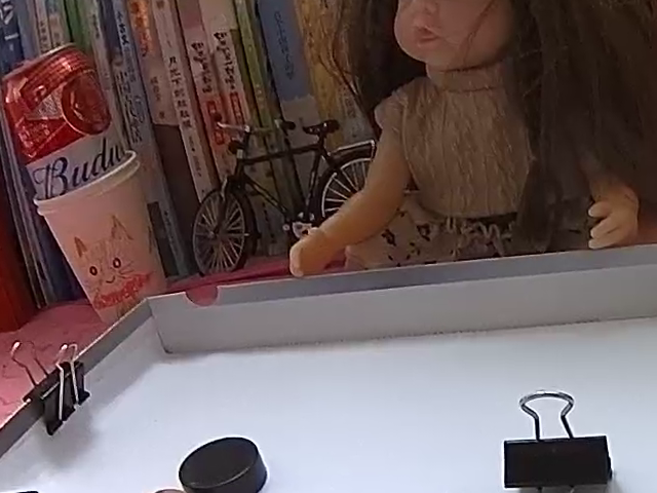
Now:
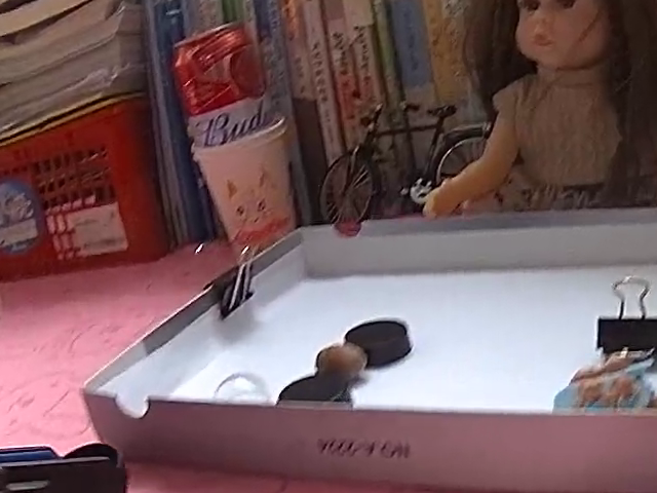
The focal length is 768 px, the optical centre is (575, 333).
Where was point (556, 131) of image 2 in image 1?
[453, 150]
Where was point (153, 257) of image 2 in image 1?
[17, 323]
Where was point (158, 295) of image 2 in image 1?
[11, 379]
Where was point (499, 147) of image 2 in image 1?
[384, 176]
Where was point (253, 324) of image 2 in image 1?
[89, 435]
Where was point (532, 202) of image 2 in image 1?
[430, 240]
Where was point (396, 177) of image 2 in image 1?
[276, 210]
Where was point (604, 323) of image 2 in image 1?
[514, 448]
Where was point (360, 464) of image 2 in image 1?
out of view
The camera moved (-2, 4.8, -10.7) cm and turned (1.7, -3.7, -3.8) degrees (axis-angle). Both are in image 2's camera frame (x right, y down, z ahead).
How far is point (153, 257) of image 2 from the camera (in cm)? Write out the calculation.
In image 1: (17, 323)
Lens distortion: too large to triangulate
Estimated depth ~ 61.4 cm
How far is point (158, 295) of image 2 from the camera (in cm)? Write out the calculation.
In image 1: (11, 379)
Lens distortion: too large to triangulate
Estimated depth ~ 52.5 cm
